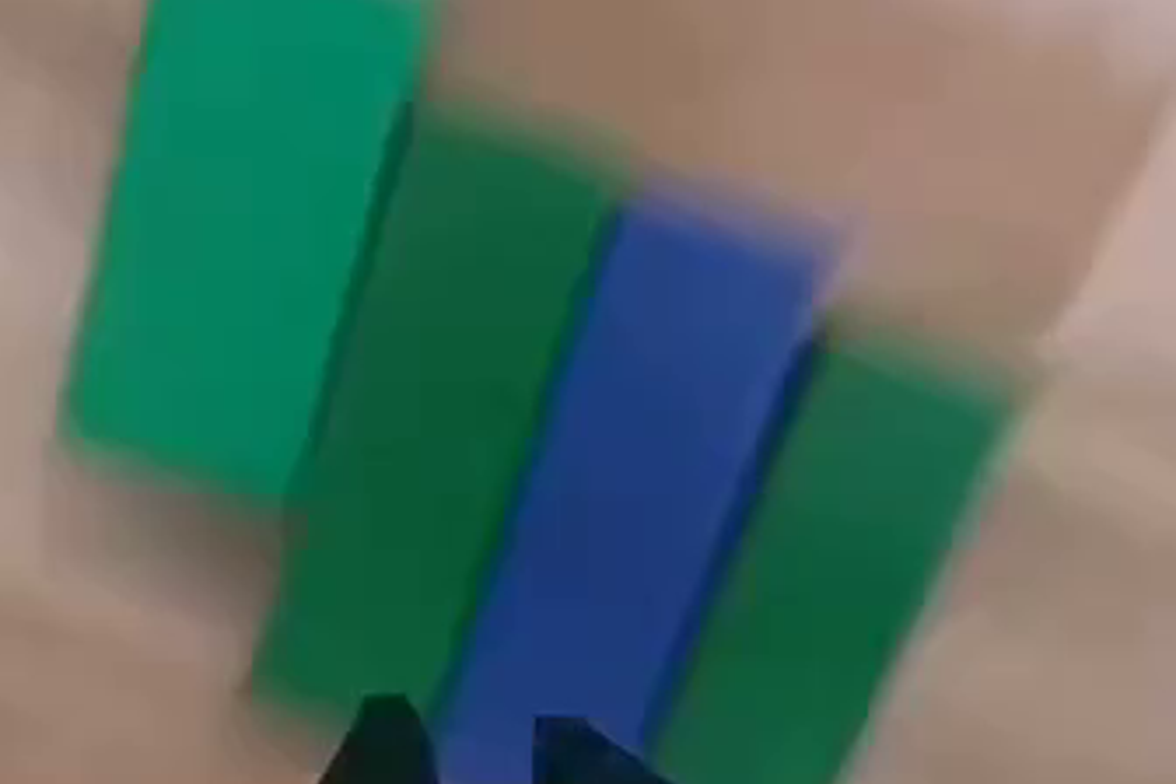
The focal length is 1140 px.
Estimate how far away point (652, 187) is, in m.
0.136
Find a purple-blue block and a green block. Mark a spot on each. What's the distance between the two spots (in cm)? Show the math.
Purple-blue block: at (656, 435), depth ≈ 13.0 cm
Green block: at (285, 50), depth ≈ 12.3 cm
Difference across the image ≈ 5.8 cm
Depth difference = 13.0 − 12.3 = 0.7 cm
Distance = √(difference across the image² + depth difference²) = √(5.8² + 0.7²) = 5.8 cm
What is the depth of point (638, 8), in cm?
13.2
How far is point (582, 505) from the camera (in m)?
0.132
